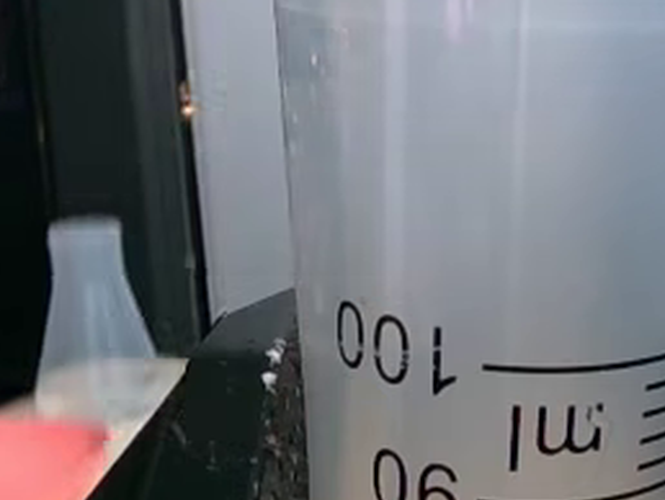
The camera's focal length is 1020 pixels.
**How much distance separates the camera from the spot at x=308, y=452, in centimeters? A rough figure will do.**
About 8 cm from the camera.

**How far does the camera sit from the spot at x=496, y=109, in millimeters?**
Estimated at 64 mm.

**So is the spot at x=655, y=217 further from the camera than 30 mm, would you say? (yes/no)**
yes

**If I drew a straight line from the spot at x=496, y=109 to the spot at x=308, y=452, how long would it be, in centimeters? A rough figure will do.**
I get 3 cm.

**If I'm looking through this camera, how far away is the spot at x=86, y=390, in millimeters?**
It's about 699 mm away.

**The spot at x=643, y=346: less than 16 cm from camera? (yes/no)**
yes

